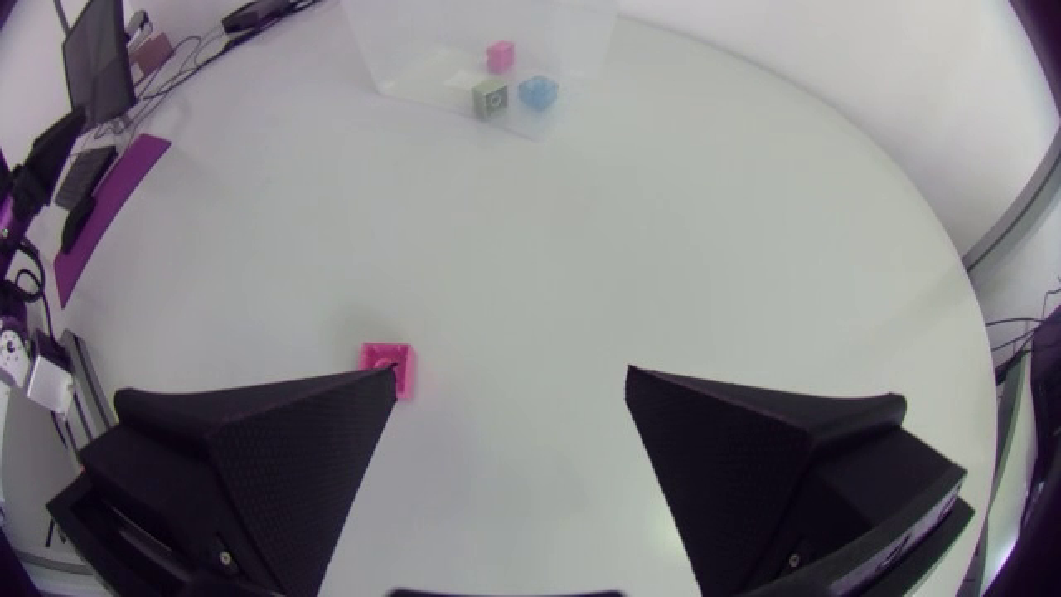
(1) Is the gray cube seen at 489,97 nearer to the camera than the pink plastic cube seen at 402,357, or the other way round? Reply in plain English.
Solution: Looking at the pink plastic cube seen at 402,357 and the gray cube seen at 489,97, the camera sits closer to the pink plastic cube.
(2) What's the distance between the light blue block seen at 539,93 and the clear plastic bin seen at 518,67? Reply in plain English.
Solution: As the crow flies, the light blue block seen at 539,93 to the clear plastic bin seen at 518,67 is 32 millimeters.
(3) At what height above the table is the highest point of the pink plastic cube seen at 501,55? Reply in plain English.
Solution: The top of the pink plastic cube seen at 501,55 is 97 millimeters above the table.
